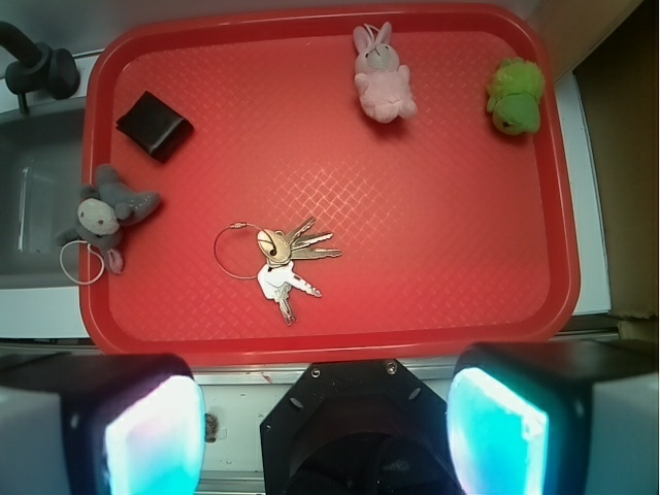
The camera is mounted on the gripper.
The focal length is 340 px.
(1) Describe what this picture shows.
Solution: A red tray holds a bunch of keys on a ring, a small black item and three small plush toys, with a gripper's glowing fingertips at the bottom of the view.
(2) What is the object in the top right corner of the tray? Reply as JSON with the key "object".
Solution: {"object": "green plush toy"}
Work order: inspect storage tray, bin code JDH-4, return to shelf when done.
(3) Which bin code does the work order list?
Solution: JDH-4
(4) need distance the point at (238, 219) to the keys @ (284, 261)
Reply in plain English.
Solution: That's roughly 54 mm.
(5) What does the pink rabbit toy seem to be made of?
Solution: Soft plush fabric
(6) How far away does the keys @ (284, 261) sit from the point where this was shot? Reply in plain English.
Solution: The depth is 277 mm.
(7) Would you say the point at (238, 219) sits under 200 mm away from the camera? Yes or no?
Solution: no
